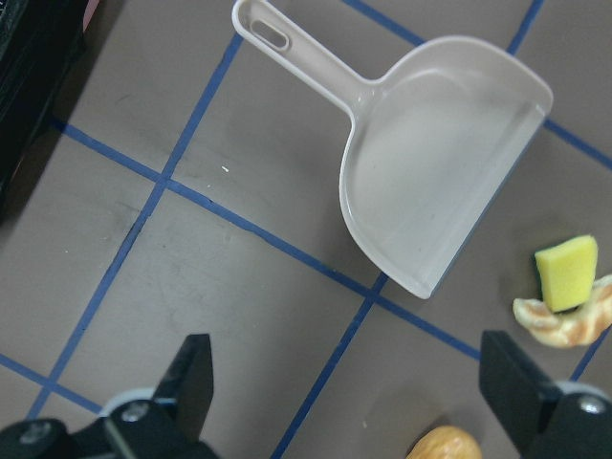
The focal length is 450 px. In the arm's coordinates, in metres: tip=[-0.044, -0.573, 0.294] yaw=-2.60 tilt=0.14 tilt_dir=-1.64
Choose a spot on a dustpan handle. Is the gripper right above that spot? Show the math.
Dustpan handle: at (260, 23)
Spot straight below the gripper: (308, 240)
Gap right in the picture ≈ -0.039 m
Gap up in the picture ≈ 0.195 m
Picture right, in the arm's axes = (cos(yaw), sin(yaw)) = (cos(-2.60), sin(-2.60)) = (-0.857, -0.516)
Picture up, in the arm's axes = (-sin(yaw), cos(yaw)) = (0.516, -0.857)
Move = gap right × picture right + gap up × picture up = -0.039 × (-0.857, -0.516) + 0.195 × (0.516, -0.857) = (0.134, -0.147) m
Target = tip + move = (-0.044, -0.573) + (0.134, -0.147) = (0.090, -0.720) m
Distance to move = √(0.134² + (-0.147)²) = 0.199 m
Lined up (within 0.02 m)? 0.199 ≥ 0.02, so no
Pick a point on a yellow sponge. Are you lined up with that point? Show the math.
Yellow sponge: at (566, 265)
Spot straight below the gripper: (308, 240)
Gap right in the picture ≈ 0.252 m
Gap up in the picture ≈ -0.028 m
Picture right, in the arm's axes = (cos(yaw), sin(yaw)) = (cos(-2.60), sin(-2.60)) = (-0.857, -0.516)
Picture up, in the arm's axes = (-sin(yaw), cos(yaw)) = (0.516, -0.857)
Move = gap right × picture right + gap up × picture up = 0.252 × (-0.857, -0.516) + (-0.028) × (0.516, -0.857) = (-0.230, -0.106) m
Target = tip + move = (-0.044, -0.573) + (-0.230, -0.106) = (-0.274, -0.679) m
Distance to move = √((-0.230)² + (-0.106)²) = 0.253 m
Lined up (within 0.02 m)? 0.253 ≥ 0.02, so no
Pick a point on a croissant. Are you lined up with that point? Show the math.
Croissant: at (577, 327)
Spot straight below the gripper: (308, 240)
Gap right in the picture ≈ 0.268 m
Gap up in the picture ≈ -0.092 m
Picture right, in the arm's axes = (cos(yaw), sin(yaw)) = (cos(-2.60), sin(-2.60)) = (-0.857, -0.516)
Picture up, in the arm's axes = (-sin(yaw), cos(yaw)) = (0.516, -0.857)
Move = gap right × picture right + gap up × picture up = 0.268 × (-0.857, -0.516) + (-0.092) × (0.516, -0.857) = (-0.277, -0.059) m
Target = tip + move = (-0.044, -0.573) + (-0.277, -0.059) = (-0.321, -0.632) m
Distance to move = √((-0.277)² + (-0.059)²) = 0.283 m
Lined up (within 0.02 m)? 0.283 ≥ 0.02, so no
